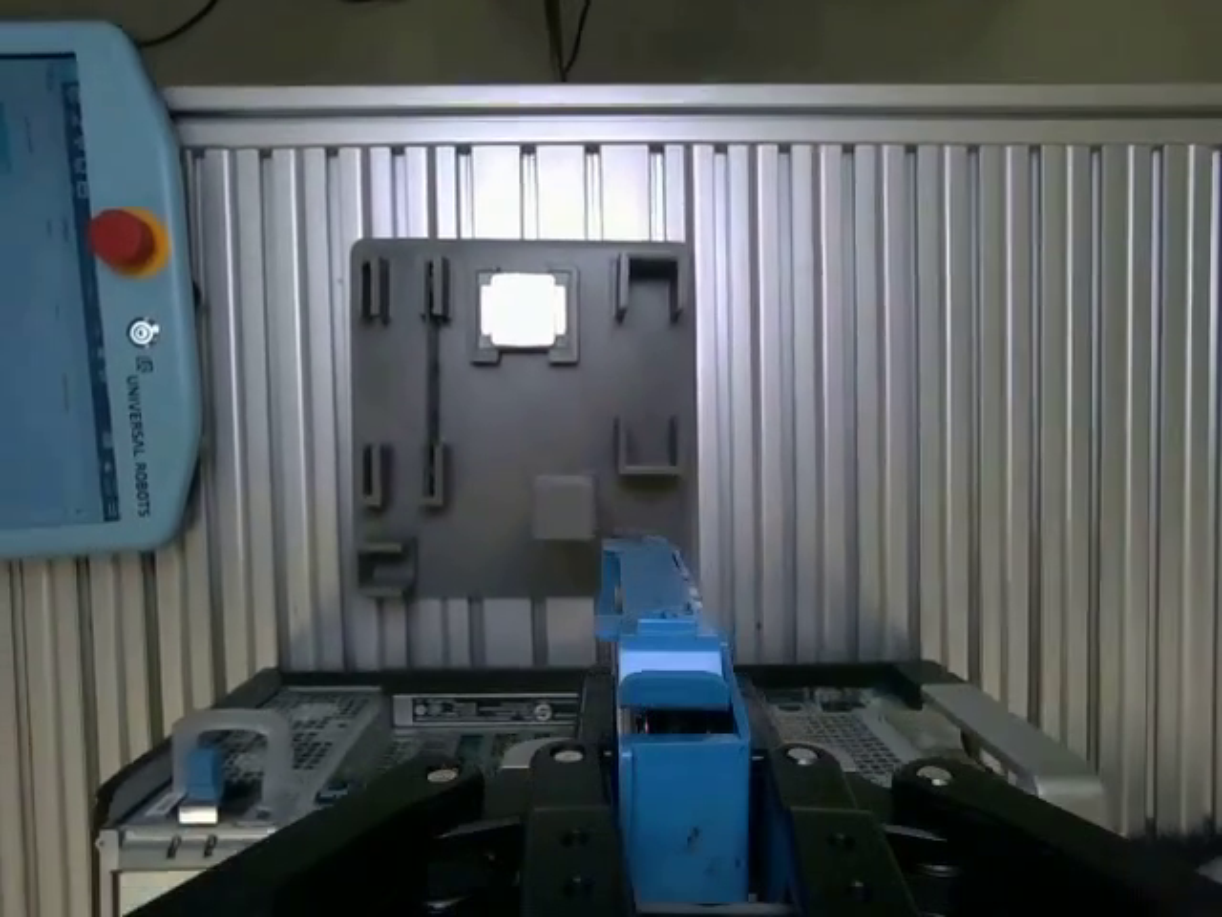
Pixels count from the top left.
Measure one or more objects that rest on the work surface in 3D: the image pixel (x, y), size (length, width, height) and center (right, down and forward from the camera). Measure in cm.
dark gray plastic tray: [518, 407]; [21.5, 20.3, 13.8]; [-4.9, -2.3, 39.2] cm

